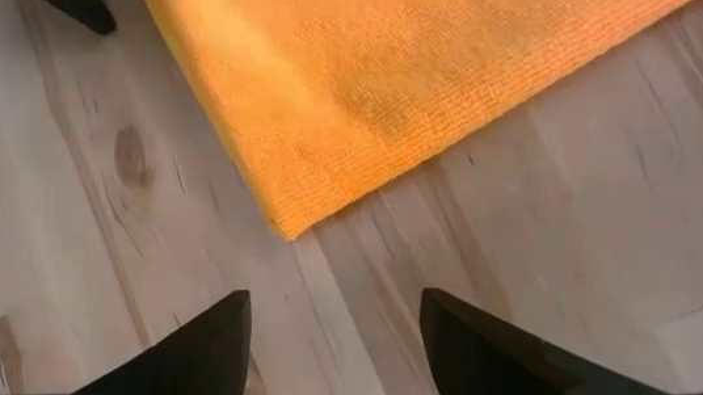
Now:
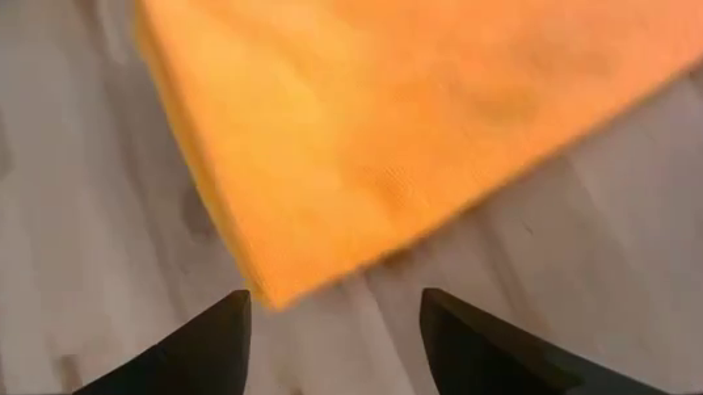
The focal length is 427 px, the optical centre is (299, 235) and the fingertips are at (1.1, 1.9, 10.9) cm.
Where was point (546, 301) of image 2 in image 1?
[493, 241]
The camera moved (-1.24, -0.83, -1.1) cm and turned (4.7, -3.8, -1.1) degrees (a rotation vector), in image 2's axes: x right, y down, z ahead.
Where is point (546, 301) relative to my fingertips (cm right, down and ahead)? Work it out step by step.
In image 1: (493, 241)
Lens distortion: small
Without the rotation = (493, 241) rotated by (-4.7, 3.8, 1.1) degrees = (529, 281)
Shift in y = 281 - 301 = -20 px
Pixels from centre = 281 - 235 = 46 px
Depth = (focal length * move down - pixels from centre * move ahead) / shift = (427 * (-0.83) - 46 * (-1.1)) / (-20) = (-354.41 - (-50.6)) / (-20) = -303.81 / (-20) = 15.2 cm
Right of the camera = (x - centre x) * depth / focal length = (546 - 299) * 15.2 / 427 = 8.8 cm
Down from the camera = (y - centre y) * depth / focal length = (301 - 235) * 15.2 / 427 = 2.3 cm
From the fingertips = (right, down, depth) - fingertips = (8.8, 2.3, 15.2) - (1.1, 1.9, 10.9) = (7.7, 0.4, 4.3) cm
Between the fingers? no
